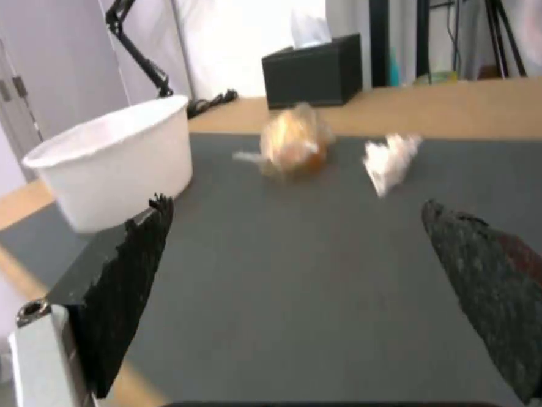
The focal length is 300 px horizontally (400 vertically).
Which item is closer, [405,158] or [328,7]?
[405,158]

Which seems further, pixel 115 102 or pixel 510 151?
pixel 115 102

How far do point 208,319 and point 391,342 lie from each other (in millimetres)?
139

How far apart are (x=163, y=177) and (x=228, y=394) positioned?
287mm

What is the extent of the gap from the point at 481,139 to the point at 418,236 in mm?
188

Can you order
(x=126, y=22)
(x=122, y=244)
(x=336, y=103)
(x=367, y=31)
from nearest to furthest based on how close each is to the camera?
(x=122, y=244), (x=336, y=103), (x=367, y=31), (x=126, y=22)

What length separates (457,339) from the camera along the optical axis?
0.617ft

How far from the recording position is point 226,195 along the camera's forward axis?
1.292 ft

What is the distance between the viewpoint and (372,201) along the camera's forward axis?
0.318 m

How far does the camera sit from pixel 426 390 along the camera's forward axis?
0.169m

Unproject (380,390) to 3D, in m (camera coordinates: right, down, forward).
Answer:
(0.065, 0.083, 0.175)

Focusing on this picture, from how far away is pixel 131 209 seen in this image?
40.2cm

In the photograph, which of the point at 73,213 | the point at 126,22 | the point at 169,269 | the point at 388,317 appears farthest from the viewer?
the point at 126,22

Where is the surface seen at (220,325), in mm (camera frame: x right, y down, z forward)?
(-40, 72, 235)

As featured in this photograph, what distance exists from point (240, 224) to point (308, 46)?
17.84 inches

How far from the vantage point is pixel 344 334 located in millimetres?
208

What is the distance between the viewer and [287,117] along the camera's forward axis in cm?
40.4

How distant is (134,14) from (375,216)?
1.035 m

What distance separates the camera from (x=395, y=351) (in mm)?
191

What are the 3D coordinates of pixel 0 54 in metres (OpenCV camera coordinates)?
(-0.781, -0.323, 0.860)

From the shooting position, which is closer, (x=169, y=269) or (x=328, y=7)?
(x=169, y=269)

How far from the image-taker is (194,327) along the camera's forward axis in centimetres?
23.9

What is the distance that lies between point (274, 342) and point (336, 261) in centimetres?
8.2
